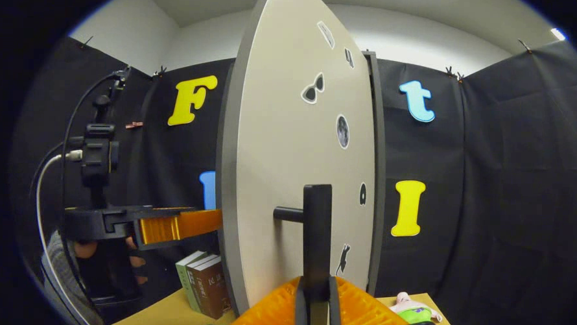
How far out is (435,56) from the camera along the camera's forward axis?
91.9 centimetres

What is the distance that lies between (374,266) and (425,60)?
130.0 centimetres

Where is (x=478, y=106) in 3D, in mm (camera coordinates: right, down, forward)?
(973, -386, 716)

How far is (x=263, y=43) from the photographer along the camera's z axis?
0.152 m

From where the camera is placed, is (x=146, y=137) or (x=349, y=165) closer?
(x=349, y=165)

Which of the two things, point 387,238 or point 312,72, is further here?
point 387,238

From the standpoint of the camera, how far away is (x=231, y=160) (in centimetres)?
12.6

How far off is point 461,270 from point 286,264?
3.687ft

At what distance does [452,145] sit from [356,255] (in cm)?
93.2

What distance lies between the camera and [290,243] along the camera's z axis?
15.6 centimetres

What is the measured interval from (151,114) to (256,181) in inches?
50.01

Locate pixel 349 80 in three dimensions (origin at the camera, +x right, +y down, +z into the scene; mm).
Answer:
(96, -159, 312)

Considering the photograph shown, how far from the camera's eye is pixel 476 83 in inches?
28.41

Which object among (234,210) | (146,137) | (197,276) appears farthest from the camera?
(146,137)

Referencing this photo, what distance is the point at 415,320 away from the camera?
1.198 ft

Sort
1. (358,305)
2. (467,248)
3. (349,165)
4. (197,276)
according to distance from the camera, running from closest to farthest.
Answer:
(358,305) < (349,165) < (197,276) < (467,248)

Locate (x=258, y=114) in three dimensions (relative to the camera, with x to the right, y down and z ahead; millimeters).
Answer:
(-22, -39, 144)

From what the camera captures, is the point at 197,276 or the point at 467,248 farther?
the point at 467,248

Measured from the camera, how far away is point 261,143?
0.473 feet

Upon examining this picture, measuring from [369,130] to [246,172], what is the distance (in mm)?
325

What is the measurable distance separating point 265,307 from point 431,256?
43.06 inches

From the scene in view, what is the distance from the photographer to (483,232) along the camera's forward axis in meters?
0.589

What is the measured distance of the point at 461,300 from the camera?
0.542 meters
